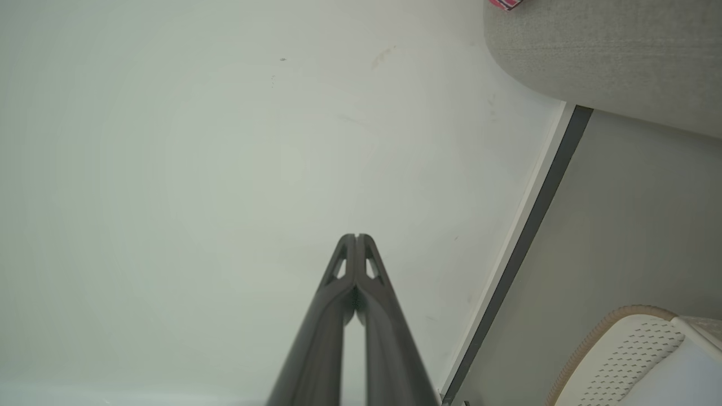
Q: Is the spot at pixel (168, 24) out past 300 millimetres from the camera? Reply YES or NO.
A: YES
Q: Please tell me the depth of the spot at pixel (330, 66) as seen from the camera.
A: The spot at pixel (330, 66) lies at roughly 460 millimetres from the camera.
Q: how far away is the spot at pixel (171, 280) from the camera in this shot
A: The z-distance from the camera to the spot at pixel (171, 280) is 661 millimetres.
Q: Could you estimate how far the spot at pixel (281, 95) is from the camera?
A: Seen from the camera, the spot at pixel (281, 95) lies at a depth of 479 millimetres.
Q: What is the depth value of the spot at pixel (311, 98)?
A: The spot at pixel (311, 98) is at a depth of 483 millimetres.
